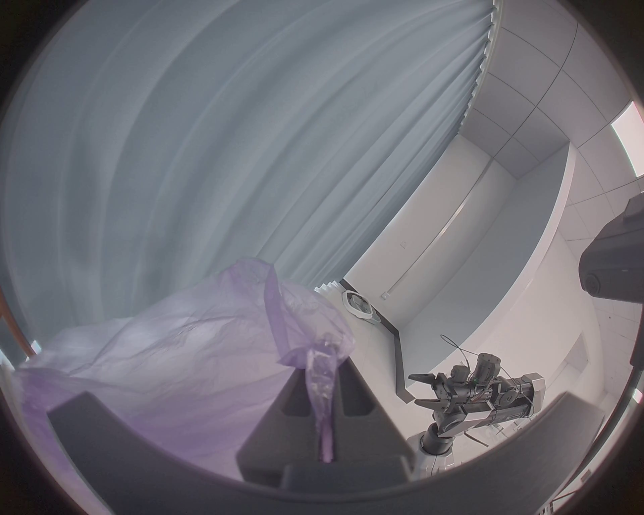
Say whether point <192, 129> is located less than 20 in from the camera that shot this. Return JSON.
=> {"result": true}
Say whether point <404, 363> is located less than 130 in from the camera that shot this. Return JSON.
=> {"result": true}
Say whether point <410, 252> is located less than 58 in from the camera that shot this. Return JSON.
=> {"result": false}
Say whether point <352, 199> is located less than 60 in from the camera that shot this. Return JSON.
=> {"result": true}
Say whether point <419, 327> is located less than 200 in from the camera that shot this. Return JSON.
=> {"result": true}
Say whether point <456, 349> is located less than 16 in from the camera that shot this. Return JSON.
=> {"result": false}
